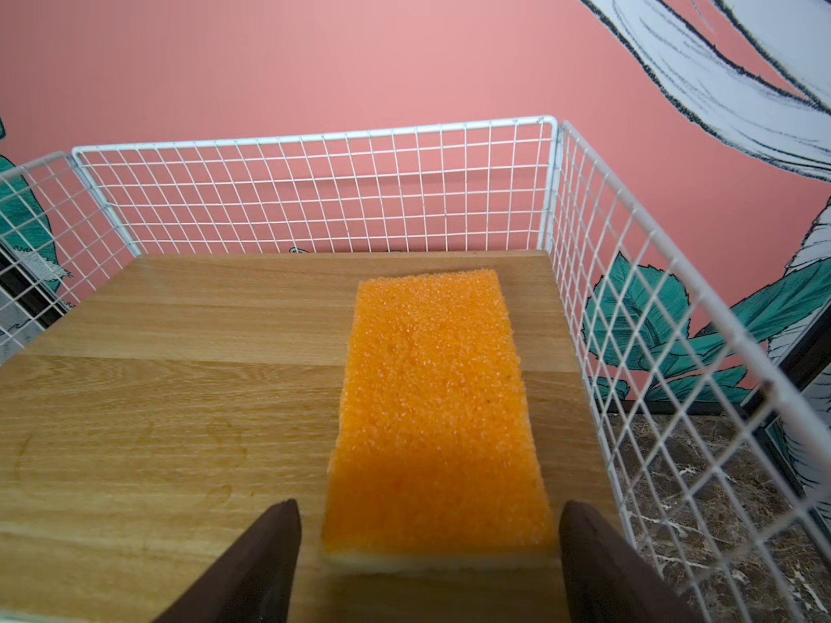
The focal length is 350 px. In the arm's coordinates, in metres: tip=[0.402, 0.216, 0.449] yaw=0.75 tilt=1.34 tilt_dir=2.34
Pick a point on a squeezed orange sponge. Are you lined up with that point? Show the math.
Squeezed orange sponge: at (436, 494)
Where the gripper would land if lowered vertically: (421, 522)
Gap right in the picture ≈ 0.004 m
Gap up in the picture ≈ 0.006 m
Picture right, in the arm's axes = (cos(yaw), sin(yaw)) = (cos(0.75), sin(0.75)) = (0.732, 0.682)
Picture up, in the arm's axes = (-sin(yaw), cos(yaw)) = (-0.682, 0.732)
Move = gap right × picture right + gap up × picture up = 0.004 × (0.732, 0.682) + 0.006 × (-0.682, 0.732) = (-0.001, 0.007) m
Goal = tip + move = (0.402, 0.216) + (-0.001, 0.007) = (0.401, 0.223) m
Length of the move = √((-0.001)² + 0.007²) = 0.007 m
Lined up (within 0.02 m)? 0.007 < 0.02, so yes
